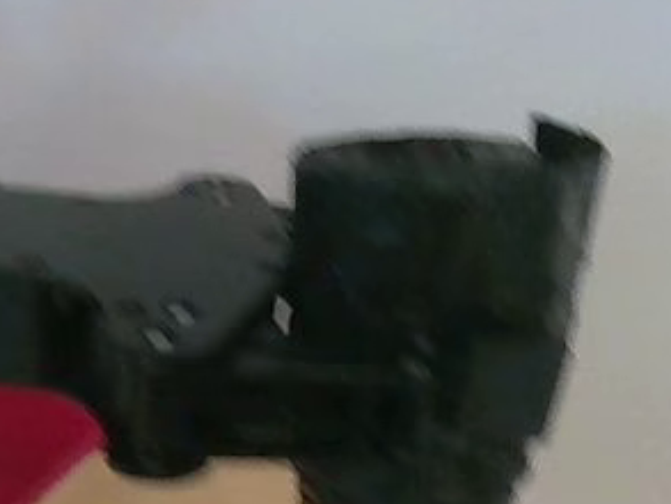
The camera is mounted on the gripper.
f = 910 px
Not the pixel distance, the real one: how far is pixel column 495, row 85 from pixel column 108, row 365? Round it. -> 0.24 metres.
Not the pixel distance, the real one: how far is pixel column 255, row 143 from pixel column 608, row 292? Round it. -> 0.15 metres.
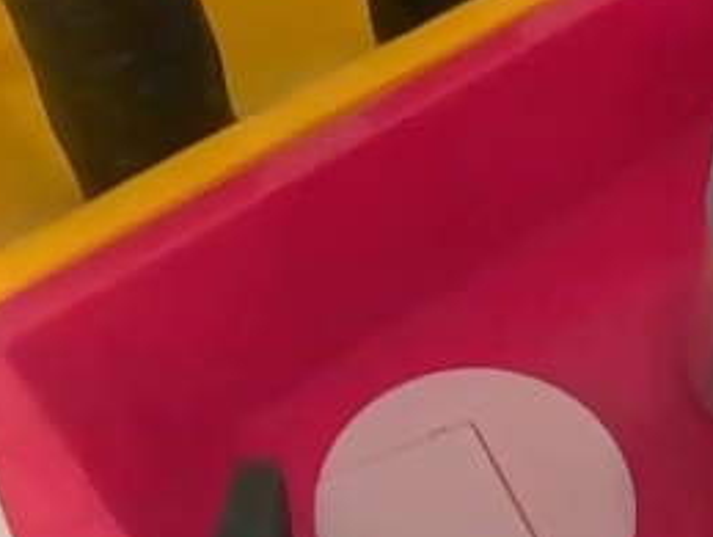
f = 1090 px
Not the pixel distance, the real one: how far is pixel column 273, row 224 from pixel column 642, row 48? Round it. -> 0.11 metres.
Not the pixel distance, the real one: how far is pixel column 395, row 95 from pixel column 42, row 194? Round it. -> 0.14 metres.
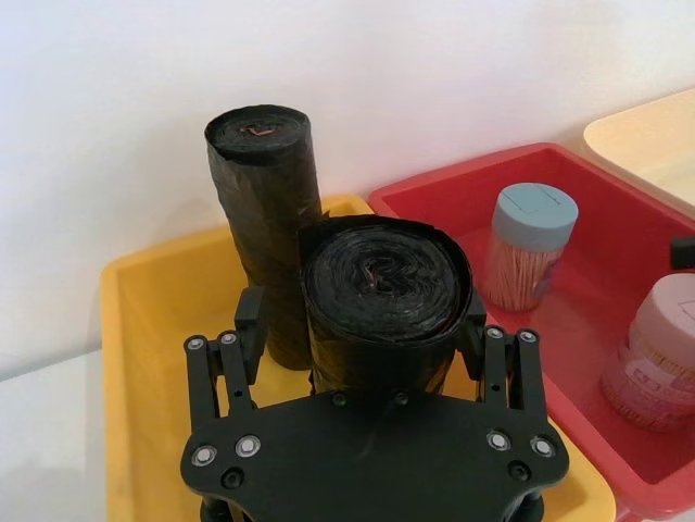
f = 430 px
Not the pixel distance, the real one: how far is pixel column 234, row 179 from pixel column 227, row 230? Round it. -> 0.11 metres.
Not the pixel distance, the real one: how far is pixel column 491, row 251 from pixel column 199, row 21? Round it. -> 0.22 metres.
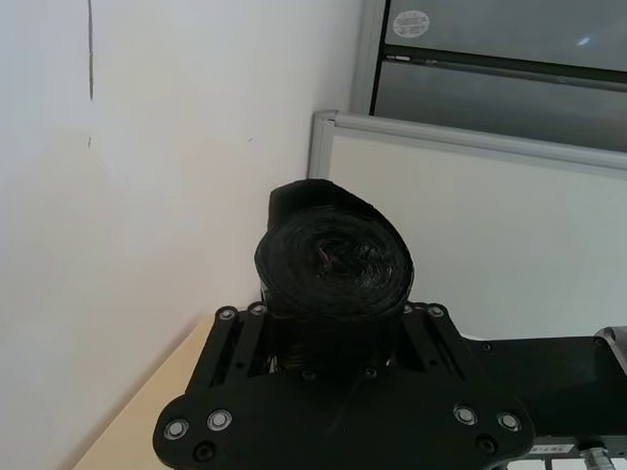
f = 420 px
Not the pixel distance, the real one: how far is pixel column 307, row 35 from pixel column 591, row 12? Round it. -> 0.74 metres.
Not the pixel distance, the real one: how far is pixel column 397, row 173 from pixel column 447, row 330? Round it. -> 0.59 metres.
